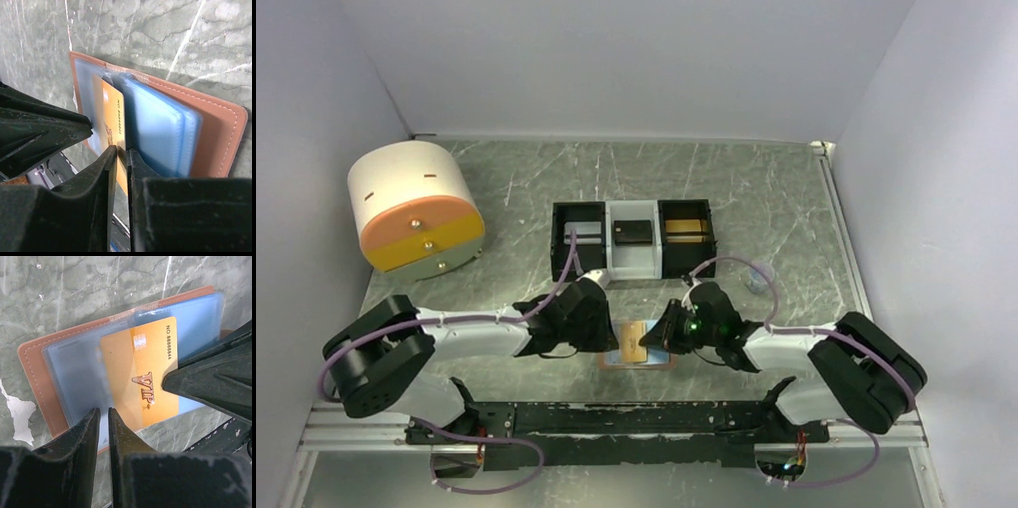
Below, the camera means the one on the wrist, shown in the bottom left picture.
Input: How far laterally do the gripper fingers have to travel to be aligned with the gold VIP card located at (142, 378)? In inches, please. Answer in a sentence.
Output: Measured sideways from the fingers, the position of the gold VIP card located at (142, 378) is 0.8 inches to the right.
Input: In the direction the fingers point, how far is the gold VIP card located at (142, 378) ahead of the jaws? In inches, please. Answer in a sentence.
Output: The gripper's remaining advance to be level with the gold VIP card located at (142, 378) is 0.8 inches.
